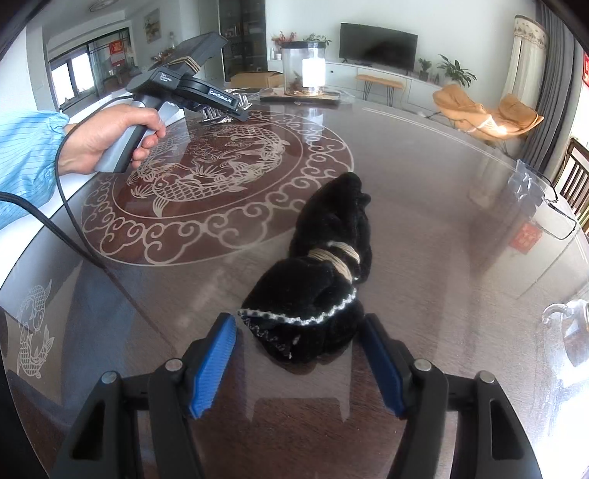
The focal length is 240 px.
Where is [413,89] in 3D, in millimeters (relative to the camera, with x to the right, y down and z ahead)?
(1266, -1640, 1945)

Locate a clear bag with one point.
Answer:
(537, 196)

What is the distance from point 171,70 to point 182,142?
0.128 metres

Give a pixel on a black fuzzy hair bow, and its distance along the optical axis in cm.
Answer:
[322,277], 9.5 cm

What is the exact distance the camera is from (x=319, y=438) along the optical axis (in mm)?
83

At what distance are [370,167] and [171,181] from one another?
0.705 feet

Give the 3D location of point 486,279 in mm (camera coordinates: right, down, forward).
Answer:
(152, 28, 140)

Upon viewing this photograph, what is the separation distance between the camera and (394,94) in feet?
6.848

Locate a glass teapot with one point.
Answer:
[572, 328]

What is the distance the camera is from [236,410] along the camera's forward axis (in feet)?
0.304

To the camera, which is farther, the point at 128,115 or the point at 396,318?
the point at 128,115

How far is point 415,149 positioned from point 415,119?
0.549 ft

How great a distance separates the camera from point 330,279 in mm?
97

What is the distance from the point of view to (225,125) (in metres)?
0.332

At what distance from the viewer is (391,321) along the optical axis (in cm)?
12.5

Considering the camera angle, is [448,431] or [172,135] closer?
[448,431]

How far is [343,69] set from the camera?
7.154 feet

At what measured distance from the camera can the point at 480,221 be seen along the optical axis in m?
0.185

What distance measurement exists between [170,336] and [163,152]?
27.4 centimetres

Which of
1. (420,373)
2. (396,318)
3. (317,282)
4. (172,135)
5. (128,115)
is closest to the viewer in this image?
(420,373)
